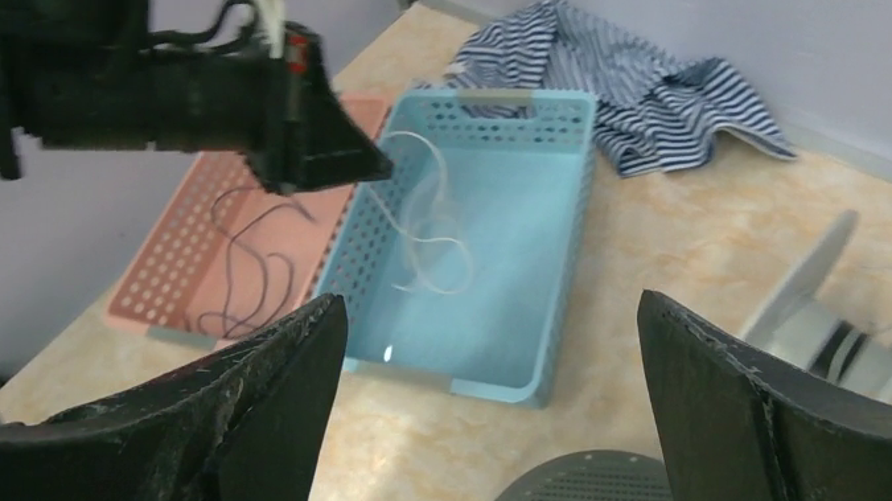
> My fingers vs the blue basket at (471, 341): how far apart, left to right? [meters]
left 0.029 meters
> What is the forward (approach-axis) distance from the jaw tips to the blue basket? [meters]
about 0.177 meters
